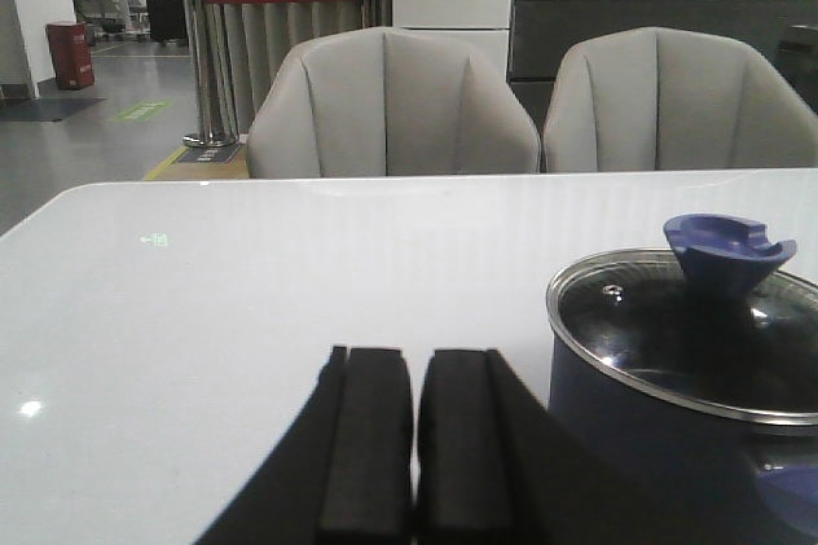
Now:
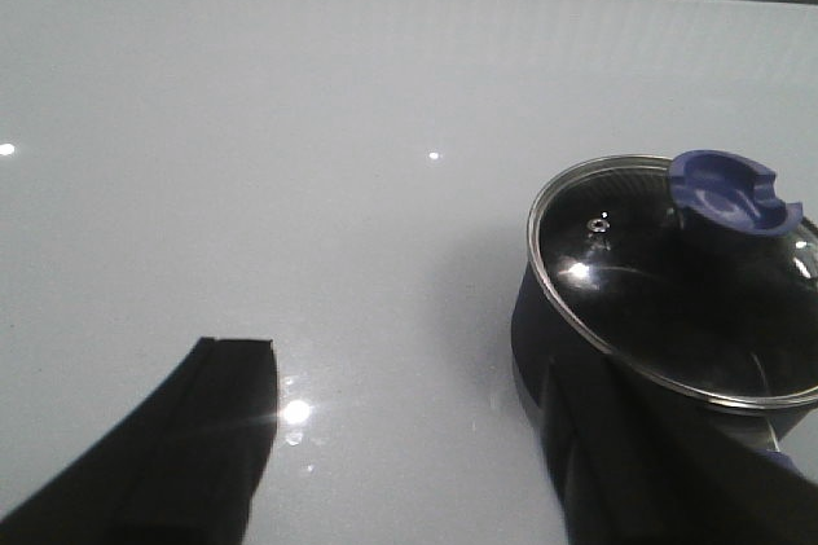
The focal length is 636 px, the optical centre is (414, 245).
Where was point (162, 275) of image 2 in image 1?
[196, 403]
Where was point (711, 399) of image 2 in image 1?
[756, 418]
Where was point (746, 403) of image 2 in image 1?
[792, 417]
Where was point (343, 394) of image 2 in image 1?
hidden
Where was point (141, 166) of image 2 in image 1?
[180, 320]
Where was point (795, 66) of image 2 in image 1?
[780, 213]
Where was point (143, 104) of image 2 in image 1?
[183, 275]
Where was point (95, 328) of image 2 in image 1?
[128, 451]
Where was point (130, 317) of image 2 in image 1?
[163, 440]
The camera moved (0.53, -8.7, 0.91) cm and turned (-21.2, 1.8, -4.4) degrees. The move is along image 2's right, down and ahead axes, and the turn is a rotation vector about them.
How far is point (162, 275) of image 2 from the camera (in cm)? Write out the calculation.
Same point in image 1: (196, 403)
Lens distortion: small
Without the rotation = (196, 403) rotated by (21.2, -1.8, 4.4) degrees = (175, 147)
Disparity in y = 147 - 275 = -128 px
Pixels from centre = 147 - 245 = -98 px
Depth = (focal length * move down - pixels from centre * move ahead) / disparity = (636 * (-8.7) - (-98) * 0.91) / (-128) = (-5533.2 - (-89.18)) / (-128) = -5444.02 / (-128) = 42.5 cm
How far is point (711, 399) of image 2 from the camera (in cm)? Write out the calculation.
Same point in image 1: (756, 418)
Lens distortion: small
Without the rotation = (756, 418) rotated by (21.2, -1.8, 4.4) degrees = (714, 201)
Disparity in y = 201 - 399 = -198 px
Pixels from centre = 201 - 245 = -44 px
Depth = (focal length * move down - pixels from centre * move ahead) / disparity = (636 * (-8.7) - (-44) * 0.91) / (-198) = (-5533.2 - (-40.04)) / (-198) = -5493.16 / (-198) = 27.7 cm
